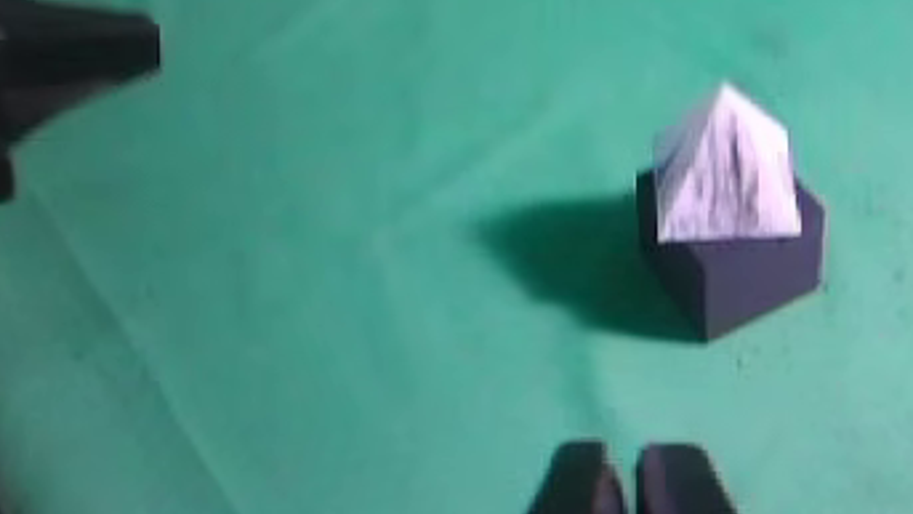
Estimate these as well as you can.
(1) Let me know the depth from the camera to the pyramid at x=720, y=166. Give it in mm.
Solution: Around 537 millimeters.
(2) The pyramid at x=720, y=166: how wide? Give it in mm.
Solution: It measures about 56 millimeters.
